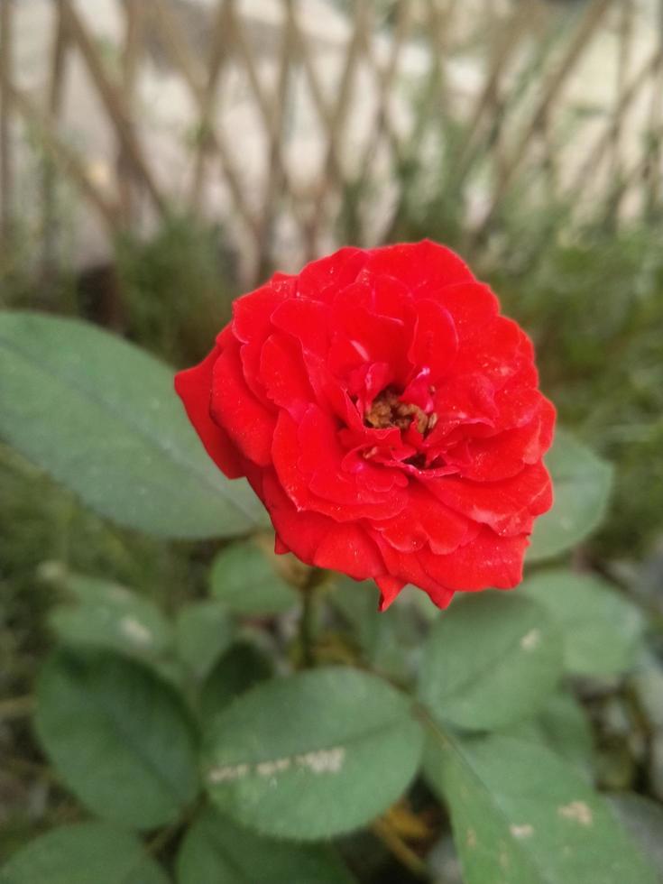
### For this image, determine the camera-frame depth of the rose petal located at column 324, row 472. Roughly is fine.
The depth is 178 mm.

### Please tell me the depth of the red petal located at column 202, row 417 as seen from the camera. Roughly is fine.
I'd say 188 mm.

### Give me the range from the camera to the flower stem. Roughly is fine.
Roughly 249 mm.

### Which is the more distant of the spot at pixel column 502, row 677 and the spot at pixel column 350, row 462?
The spot at pixel column 502, row 677 is further away.

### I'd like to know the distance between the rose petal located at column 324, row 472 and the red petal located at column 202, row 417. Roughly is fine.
I get 27 mm.

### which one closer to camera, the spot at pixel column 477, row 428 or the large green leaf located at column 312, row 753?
The spot at pixel column 477, row 428, I think.

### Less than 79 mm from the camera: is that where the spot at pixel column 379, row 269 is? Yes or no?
no

